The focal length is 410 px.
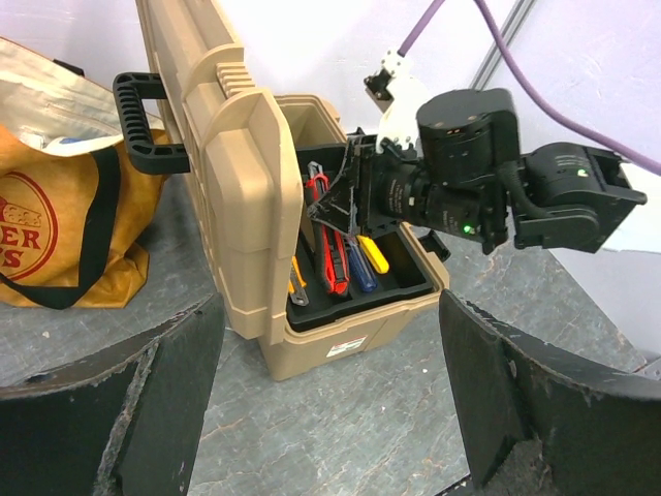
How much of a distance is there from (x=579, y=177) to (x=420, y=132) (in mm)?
121

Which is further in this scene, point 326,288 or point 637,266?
point 637,266

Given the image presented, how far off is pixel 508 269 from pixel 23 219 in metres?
0.820

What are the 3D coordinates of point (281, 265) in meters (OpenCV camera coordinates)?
(-0.039, 0.011, 0.287)

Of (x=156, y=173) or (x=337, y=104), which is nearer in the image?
(x=156, y=173)

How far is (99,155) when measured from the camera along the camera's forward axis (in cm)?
44.9

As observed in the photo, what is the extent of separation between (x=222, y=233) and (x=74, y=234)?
32.8 cm

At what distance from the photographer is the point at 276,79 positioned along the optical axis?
2.621 ft

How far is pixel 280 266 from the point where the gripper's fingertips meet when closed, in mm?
143

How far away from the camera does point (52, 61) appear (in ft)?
1.726

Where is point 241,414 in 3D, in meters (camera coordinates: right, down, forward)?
(-0.124, 0.215, 0.524)

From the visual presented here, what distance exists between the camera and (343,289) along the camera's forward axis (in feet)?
1.551

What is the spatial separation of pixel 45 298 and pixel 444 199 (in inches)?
19.78

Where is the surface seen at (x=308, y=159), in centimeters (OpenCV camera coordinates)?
(-4.4, -13.9, 63.1)

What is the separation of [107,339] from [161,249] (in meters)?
0.164

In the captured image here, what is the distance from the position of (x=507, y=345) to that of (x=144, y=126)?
1.276 feet

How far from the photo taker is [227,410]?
1.717 ft

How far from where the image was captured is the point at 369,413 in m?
0.569

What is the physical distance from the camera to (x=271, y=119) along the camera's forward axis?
0.774 feet

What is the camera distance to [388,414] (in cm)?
57.7

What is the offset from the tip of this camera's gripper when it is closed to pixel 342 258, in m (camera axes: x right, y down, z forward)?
(0.009, -0.008, 0.320)

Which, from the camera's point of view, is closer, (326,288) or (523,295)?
(326,288)

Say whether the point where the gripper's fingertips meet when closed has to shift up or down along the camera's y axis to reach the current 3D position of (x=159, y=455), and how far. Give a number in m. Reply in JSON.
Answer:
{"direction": "down", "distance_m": 0.028}

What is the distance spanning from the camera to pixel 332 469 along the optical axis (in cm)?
51.1

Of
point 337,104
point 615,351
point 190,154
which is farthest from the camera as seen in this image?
point 337,104

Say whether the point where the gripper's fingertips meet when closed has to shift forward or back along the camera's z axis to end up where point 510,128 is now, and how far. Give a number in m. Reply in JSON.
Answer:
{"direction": "forward", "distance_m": 0.130}

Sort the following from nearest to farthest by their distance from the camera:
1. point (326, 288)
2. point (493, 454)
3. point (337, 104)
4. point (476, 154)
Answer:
point (493, 454) → point (476, 154) → point (326, 288) → point (337, 104)
